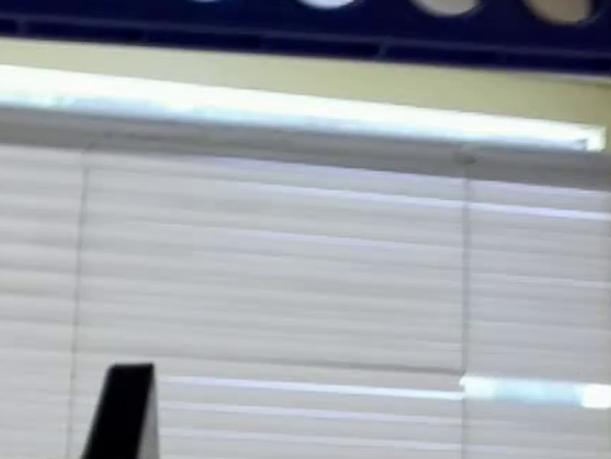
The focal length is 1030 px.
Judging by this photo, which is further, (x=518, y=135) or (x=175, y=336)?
(x=518, y=135)

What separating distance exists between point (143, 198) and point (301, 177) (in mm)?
137

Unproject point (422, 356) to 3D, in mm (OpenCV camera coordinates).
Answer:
(98, 107, 869)

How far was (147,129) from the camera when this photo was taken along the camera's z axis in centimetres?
86.0

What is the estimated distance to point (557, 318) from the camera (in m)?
0.901

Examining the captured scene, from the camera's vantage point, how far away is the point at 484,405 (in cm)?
86.9

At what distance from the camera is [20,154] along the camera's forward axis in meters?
0.838

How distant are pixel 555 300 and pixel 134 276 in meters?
0.364

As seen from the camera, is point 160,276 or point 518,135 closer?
point 160,276

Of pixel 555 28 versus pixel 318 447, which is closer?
pixel 555 28

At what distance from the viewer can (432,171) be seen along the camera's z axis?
90.6cm

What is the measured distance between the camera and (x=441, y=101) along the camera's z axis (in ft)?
3.159

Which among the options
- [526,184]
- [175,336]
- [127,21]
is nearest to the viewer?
[127,21]

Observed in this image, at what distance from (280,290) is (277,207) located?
0.234 ft

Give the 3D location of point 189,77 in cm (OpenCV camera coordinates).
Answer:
(-10.5, -13.5, 92.0)

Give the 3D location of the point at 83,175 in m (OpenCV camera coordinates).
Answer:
(-0.185, -0.044, 0.845)

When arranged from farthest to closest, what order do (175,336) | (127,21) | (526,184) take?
1. (526,184)
2. (175,336)
3. (127,21)

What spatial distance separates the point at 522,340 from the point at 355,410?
0.160m

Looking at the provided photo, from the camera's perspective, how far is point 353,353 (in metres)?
0.857

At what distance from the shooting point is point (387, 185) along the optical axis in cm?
89.8

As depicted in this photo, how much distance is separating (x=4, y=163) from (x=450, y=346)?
403 mm

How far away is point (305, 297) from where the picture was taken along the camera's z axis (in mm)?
860

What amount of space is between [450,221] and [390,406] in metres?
0.171
